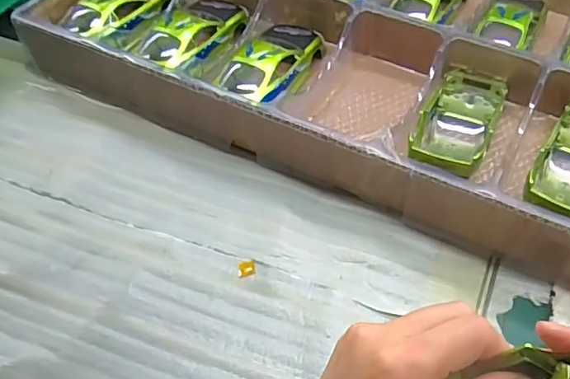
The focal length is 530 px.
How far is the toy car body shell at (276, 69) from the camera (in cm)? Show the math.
Edges: (235, 94), (306, 28)
Physical span ≈ 8.0 cm
Span in pixels = √((306 − 235)² + (94 − 28)²) = 97 px
Depth = focal length × physical span ÷ span in pixels = 530 × 8.0 ÷ 97 = 43.7 cm
